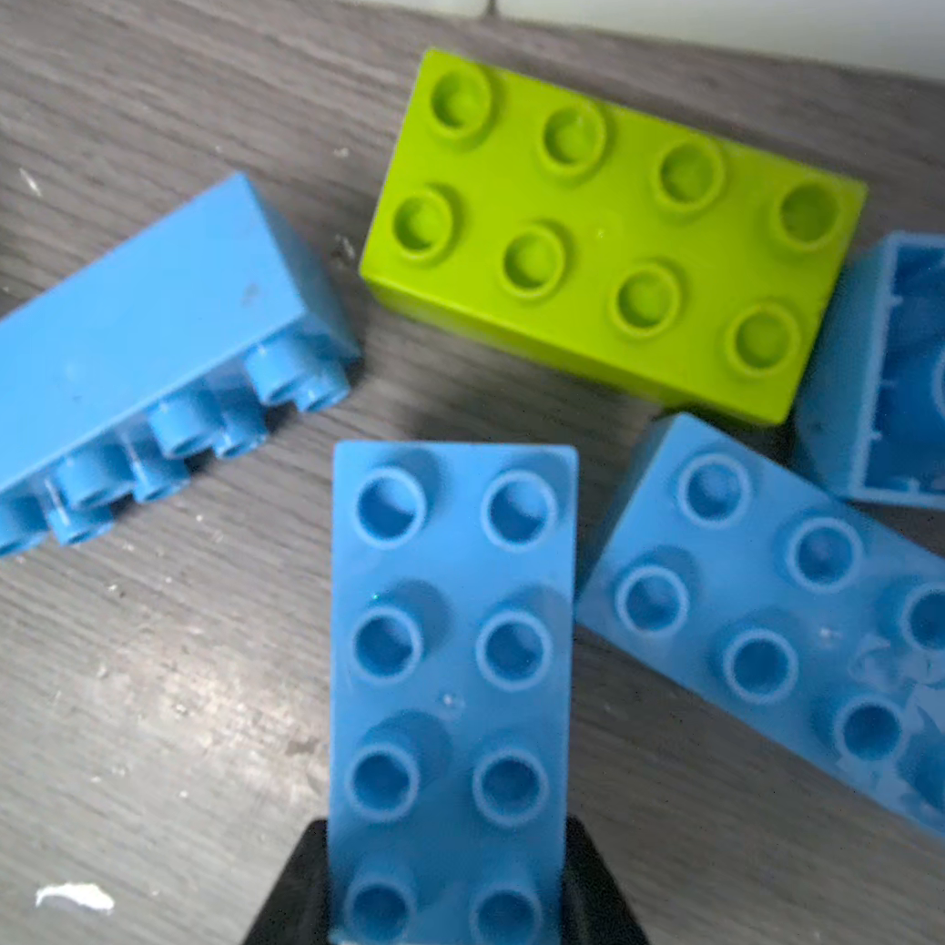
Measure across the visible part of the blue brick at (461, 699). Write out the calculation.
True size: about 3.0 cm
Edge pixels: (331, 696), (568, 702)
Size in pixels = sqrt((568 - 331)^2 + (702 - 696)^2) = 237 px
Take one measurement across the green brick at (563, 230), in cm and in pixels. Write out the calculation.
True size: about 6.3 cm
Edge pixels: (388, 174), (822, 313)
Size in pixels = sqrt((822 - 388)^2 + (313 - 174)^2) = 456 px
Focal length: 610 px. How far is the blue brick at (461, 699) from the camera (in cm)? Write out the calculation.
Distance from the camera = focal length * true size / size in pixels = 610 * 3.0 / 237 = 7.7 cm
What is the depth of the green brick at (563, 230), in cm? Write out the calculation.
Distance from the camera = focal length * true size / size in pixels = 610 * 6.3 / 456 = 8.4 cm
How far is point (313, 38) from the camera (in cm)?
10.6
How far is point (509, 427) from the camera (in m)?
0.11
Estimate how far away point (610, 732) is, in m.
0.11
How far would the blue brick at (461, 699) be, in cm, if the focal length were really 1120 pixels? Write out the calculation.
Distance from the camera = focal length * true size / size in pixels = 1120 * 3.0 / 237 = 14.2 cm
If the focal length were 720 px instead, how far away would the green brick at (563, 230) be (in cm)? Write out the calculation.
Distance from the camera = focal length * true size / size in pixels = 720 * 6.3 / 456 = 9.9 cm
